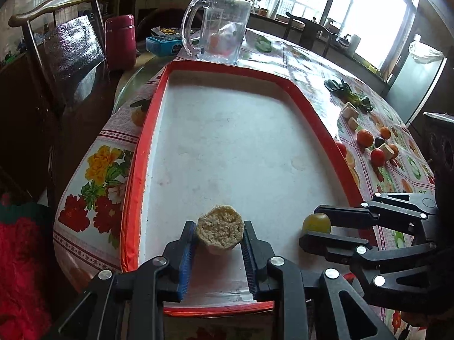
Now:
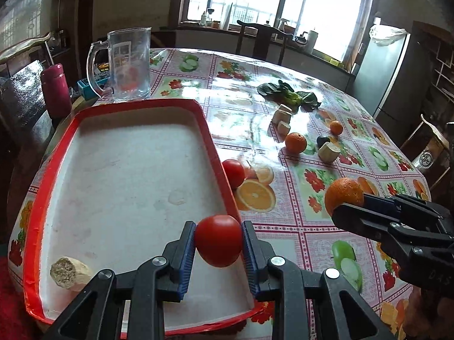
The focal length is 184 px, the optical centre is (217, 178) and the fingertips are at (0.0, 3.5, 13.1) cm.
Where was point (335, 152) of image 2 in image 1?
[390, 153]
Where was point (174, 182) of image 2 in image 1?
[290, 149]
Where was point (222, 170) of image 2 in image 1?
[336, 147]
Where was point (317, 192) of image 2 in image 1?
[380, 182]
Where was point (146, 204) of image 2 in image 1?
[271, 164]
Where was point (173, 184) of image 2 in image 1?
[290, 150]
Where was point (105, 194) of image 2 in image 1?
[224, 149]
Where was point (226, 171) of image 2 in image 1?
[339, 149]
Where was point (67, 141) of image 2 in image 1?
[162, 87]
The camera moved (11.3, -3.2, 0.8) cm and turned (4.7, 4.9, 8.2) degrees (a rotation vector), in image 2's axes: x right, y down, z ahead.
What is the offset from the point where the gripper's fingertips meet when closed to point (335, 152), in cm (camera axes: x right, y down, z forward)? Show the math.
Same point in image 1: (390, 153)
Lens distortion: too large to triangulate
Estimated depth ≈ 26.5 cm
Right of the camera ≈ 19.9 cm
Down from the camera ≈ -4.4 cm
From the fingertips = (right, down, depth) - fingertips = (19.9, -4.4, 26.5) - (0.0, 3.5, 13.1) = (19.9, -7.9, 13.4) cm
Would the fingertips close on that exact spot? no
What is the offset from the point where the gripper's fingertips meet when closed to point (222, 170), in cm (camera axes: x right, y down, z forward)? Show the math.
Same point in image 1: (336, 147)
Lens distortion: too large to triangulate
Estimated depth ≈ 18.7 cm
Right of the camera = (x - centre x) * depth / focal length = (222 - 217) * 18.7 / 184 = 0.5 cm
Down from the camera = (y - centre y) * depth / focal length = (170 - 178) * 18.7 / 184 = -0.8 cm
From the fingertips = (right, down, depth) - fingertips = (0.5, -0.8, 18.7) - (0.0, 3.5, 13.1) = (0.5, -4.3, 5.6) cm
Would the fingertips close on that exact spot? no
